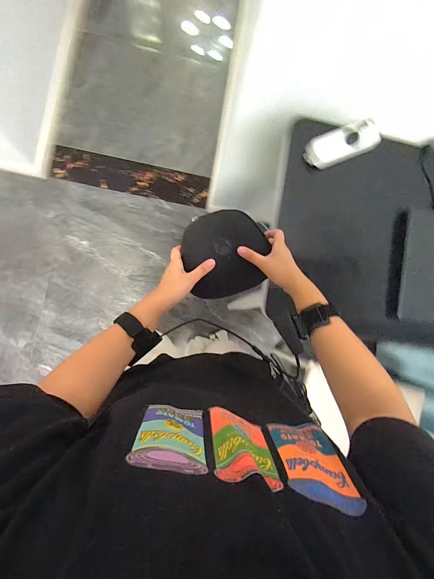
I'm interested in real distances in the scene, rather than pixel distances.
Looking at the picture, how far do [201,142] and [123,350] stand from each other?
53.02 inches

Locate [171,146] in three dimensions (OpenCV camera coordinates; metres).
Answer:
(-0.239, -0.740, 1.430)

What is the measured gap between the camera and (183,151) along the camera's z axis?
1438 millimetres

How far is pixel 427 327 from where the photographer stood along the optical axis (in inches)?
42.14

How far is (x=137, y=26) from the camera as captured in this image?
176.4cm

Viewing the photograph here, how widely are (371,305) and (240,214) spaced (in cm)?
107.7

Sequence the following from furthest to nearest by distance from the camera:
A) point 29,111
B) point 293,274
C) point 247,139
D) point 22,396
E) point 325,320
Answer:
point 29,111 → point 247,139 → point 293,274 → point 325,320 → point 22,396

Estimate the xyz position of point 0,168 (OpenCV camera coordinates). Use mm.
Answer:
(-1015, -567, 1290)

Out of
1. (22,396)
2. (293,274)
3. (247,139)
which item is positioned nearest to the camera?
(22,396)

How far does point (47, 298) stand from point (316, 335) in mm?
1371

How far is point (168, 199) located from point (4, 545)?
4.542ft

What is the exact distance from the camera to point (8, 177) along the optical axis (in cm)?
132.7

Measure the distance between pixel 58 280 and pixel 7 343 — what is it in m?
0.36

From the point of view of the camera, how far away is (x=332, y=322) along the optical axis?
1.311ft

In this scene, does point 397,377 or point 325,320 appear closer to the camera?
point 325,320

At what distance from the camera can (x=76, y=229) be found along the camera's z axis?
134.0 centimetres

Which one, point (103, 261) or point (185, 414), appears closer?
point (185, 414)

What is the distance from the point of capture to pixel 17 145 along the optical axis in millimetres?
1225

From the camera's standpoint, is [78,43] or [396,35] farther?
[78,43]

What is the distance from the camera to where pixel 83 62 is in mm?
1379

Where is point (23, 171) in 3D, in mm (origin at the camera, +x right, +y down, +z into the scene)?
(-907, -551, 1291)

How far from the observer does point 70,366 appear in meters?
0.35

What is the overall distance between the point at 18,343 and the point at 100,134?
1111 mm
